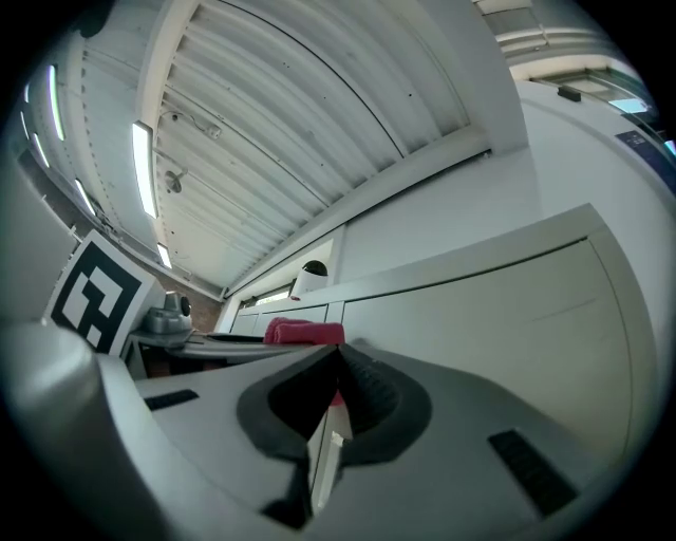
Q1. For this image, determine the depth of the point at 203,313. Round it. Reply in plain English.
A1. 352 cm.

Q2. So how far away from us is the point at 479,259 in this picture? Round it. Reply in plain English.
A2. Roughly 11 cm.

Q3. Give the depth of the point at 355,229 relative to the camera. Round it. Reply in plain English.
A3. Roughly 112 cm from the viewpoint.

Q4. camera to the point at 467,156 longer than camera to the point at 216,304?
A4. No

